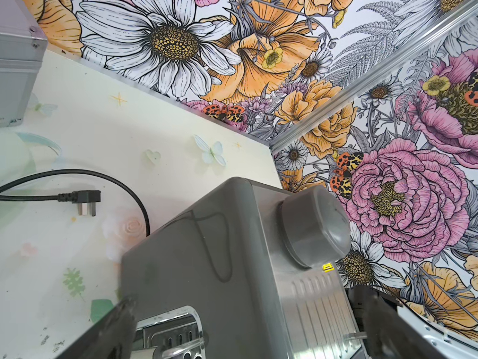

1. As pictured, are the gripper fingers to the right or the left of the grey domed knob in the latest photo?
left
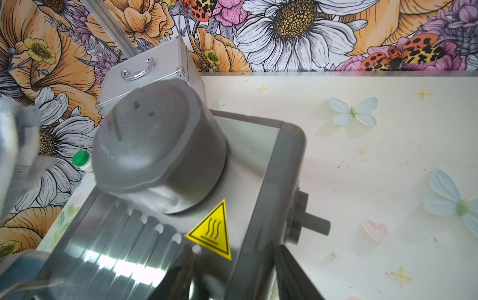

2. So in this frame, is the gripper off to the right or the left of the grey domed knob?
right
